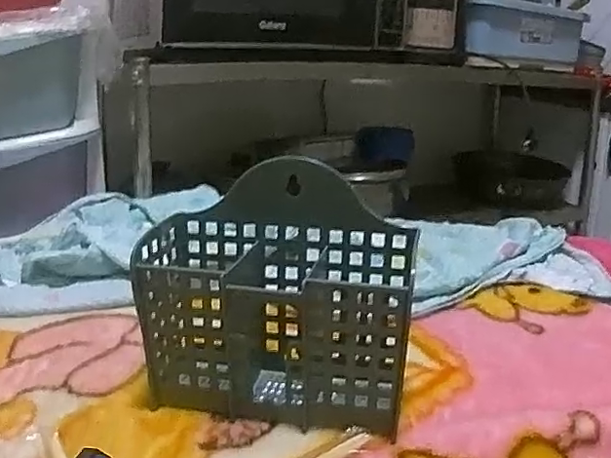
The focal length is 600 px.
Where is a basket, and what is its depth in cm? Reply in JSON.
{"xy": [275, 301], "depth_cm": 35.1}
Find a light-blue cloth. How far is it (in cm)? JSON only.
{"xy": [69, 262], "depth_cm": 56.6}
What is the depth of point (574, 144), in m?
1.53
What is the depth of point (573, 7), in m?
1.33
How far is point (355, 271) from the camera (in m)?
0.41
